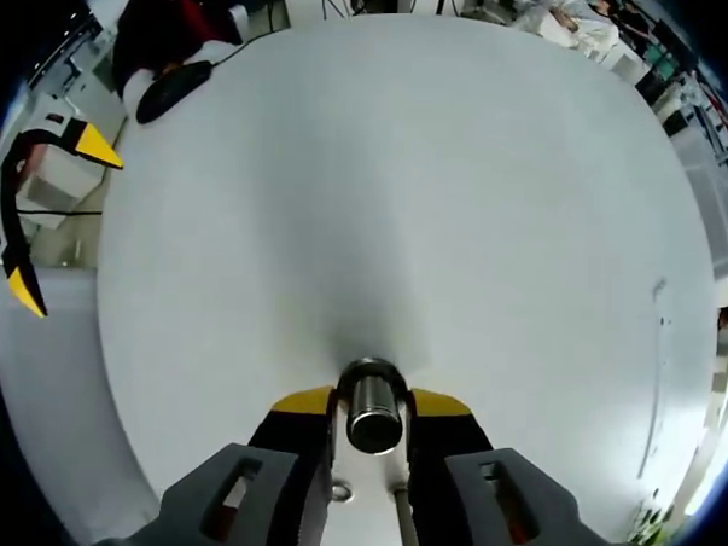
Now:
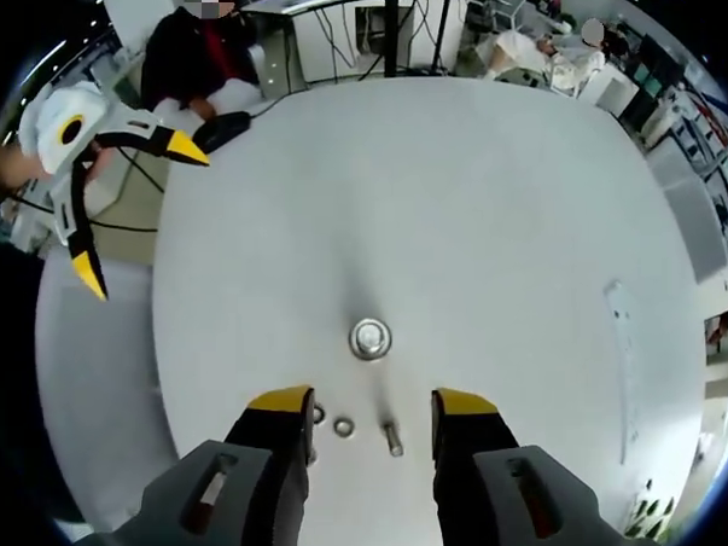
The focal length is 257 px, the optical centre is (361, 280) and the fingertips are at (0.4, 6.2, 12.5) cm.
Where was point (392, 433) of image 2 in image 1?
[403, 499]
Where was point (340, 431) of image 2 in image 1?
[336, 494]
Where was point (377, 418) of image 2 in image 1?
[384, 481]
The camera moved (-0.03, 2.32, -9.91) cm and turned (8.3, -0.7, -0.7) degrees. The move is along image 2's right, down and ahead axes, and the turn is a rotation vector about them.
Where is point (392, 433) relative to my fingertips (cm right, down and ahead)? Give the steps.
Same point in image 1: (403, 499)
Lens distortion: too large to triangulate
Estimated depth ≈ 17.8 cm
Right of the camera ≈ 2.5 cm
Down from the camera ≈ 12.2 cm
Offset = (right, down, depth) − fingertips = (2.5, 12.2, 17.8) − (0.4, 6.2, 12.5) = (2.1, 6.0, 5.3) cm
Between the fingers? no
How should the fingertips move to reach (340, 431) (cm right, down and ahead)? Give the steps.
Same point in image 1: (336, 494)
Lens distortion: too large to triangulate
Estimated depth ≈ 20.2 cm
Right of the camera ≈ -1.8 cm
Down from the camera ≈ 13.6 cm
Offset = (right, down, depth) − fingertips = (-1.8, 13.6, 20.2) − (0.4, 6.2, 12.5) = (-2.2, 7.4, 7.7) cm
Between the fingers? no
